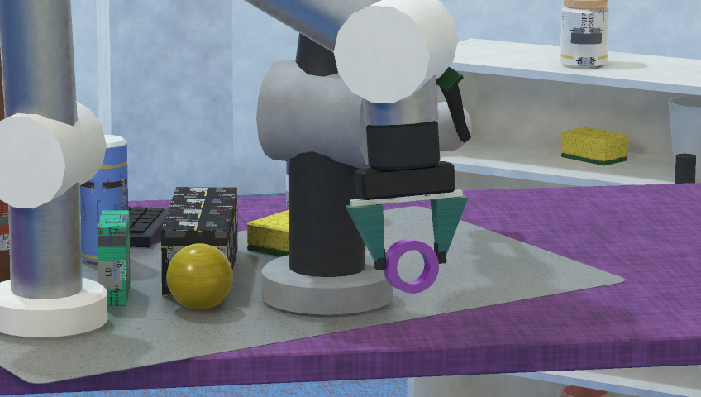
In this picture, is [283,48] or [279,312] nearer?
[279,312]

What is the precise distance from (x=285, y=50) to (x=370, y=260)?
363.1cm

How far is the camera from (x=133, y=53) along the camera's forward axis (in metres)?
4.745

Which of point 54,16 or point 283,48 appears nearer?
point 54,16

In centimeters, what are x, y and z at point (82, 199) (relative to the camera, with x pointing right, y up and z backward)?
(-28.8, -0.1, -260.1)

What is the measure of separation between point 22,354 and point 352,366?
12.32 inches

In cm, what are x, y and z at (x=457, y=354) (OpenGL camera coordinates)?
(10.3, -15.0, -232.6)

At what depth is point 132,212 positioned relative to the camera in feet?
9.093

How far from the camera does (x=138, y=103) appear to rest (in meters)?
4.769

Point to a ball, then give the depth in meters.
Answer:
(199, 276), 2.405 meters

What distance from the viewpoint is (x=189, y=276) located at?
2406 mm

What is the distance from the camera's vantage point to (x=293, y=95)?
94.37 inches

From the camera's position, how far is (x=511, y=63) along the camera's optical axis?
3.599 meters

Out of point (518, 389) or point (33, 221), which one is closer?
point (33, 221)

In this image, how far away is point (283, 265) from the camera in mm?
2476

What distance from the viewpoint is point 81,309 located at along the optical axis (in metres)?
2.340

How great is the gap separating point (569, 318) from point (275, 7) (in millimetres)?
456

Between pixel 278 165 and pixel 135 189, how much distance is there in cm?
137.6
